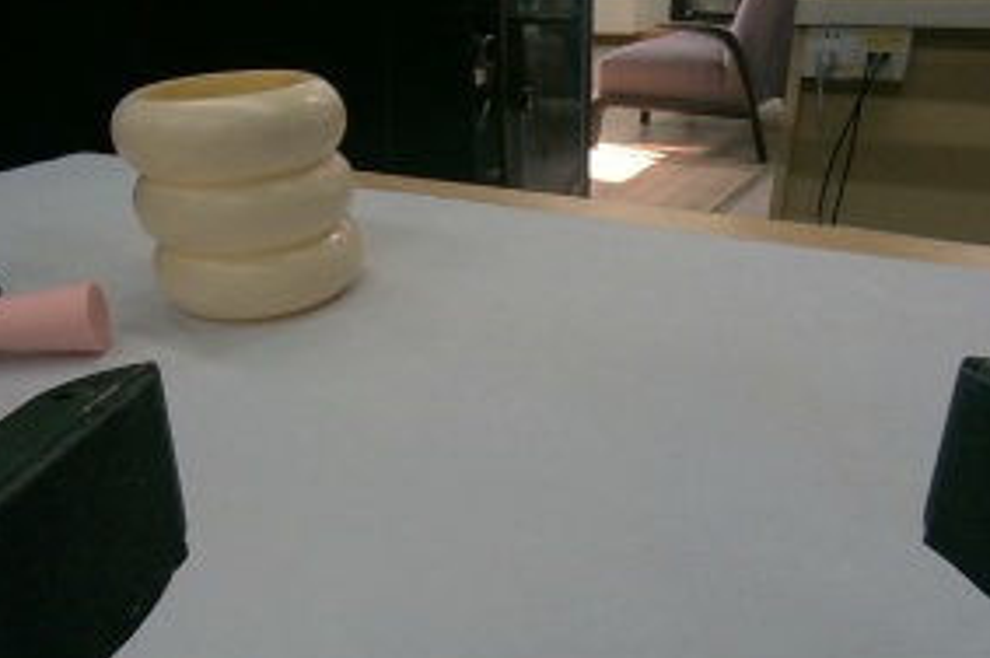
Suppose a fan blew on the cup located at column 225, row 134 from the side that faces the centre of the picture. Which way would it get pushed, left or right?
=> Left.
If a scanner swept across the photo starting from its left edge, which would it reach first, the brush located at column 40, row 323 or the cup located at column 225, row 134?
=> The brush.
